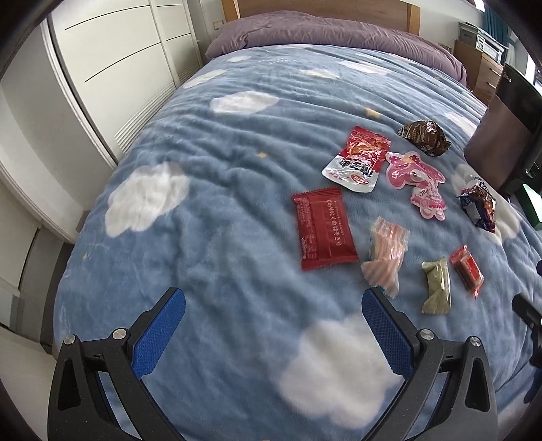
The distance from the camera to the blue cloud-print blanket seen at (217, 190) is 0.256 m.
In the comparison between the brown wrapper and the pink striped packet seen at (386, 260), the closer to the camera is the pink striped packet.
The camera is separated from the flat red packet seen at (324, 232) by 0.198 m.
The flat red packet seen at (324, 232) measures 0.052 m across.
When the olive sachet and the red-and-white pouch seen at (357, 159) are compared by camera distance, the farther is the red-and-white pouch.
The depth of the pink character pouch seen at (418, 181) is 0.209 m.
